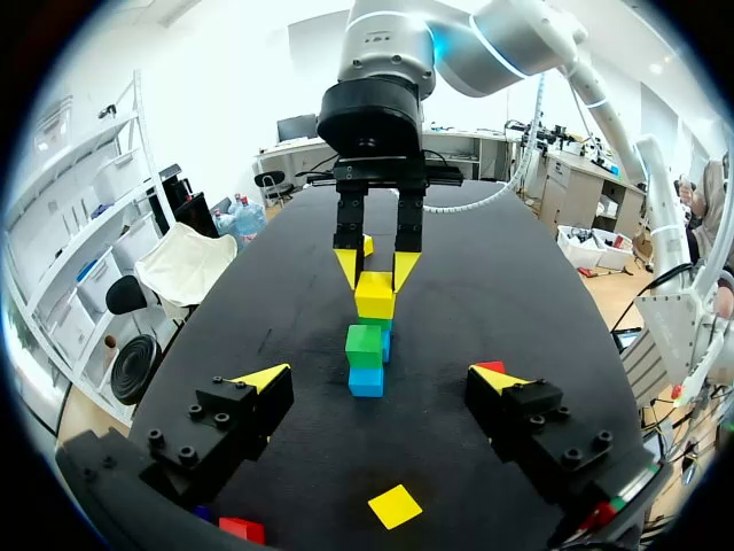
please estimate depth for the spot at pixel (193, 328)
Somewhere near 12.1 inches.

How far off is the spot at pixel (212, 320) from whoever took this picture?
12.6 inches or so.

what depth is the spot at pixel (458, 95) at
Somewhere near 81.0 inches.

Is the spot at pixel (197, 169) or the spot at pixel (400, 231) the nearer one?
The spot at pixel (400, 231) is closer.

